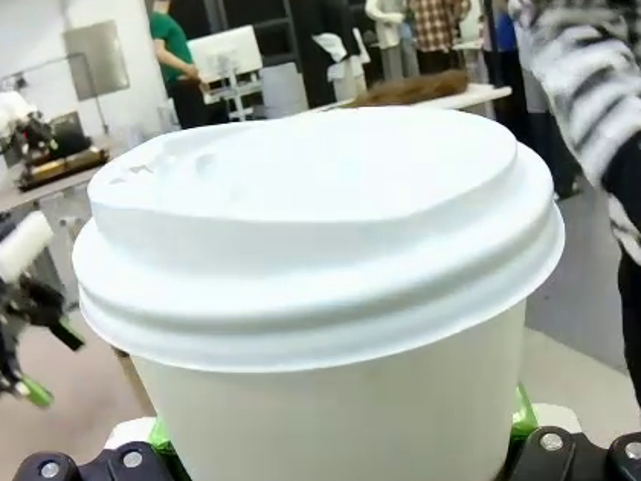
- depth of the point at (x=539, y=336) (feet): 6.5
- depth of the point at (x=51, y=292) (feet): 1.8
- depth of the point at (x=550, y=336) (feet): 6.5
